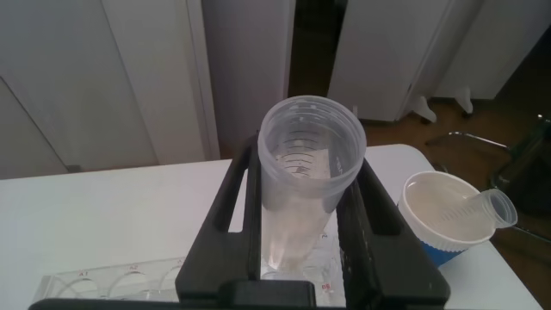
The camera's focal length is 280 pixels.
What's the camera's distance to pixel 454,37, in centimeters?
136.8
Tell me: pixel 521,244 or pixel 506,114, which is nearer the camera?
pixel 521,244
Can you tell how far pixel 533,193 is from the camera, in centimeters?
116.9
How much distance separates the camera from pixel 549,206, in centimeters?
112.4
What depth would a depth sensor at the camera report for pixel 156,102, in centimeters?
98.0
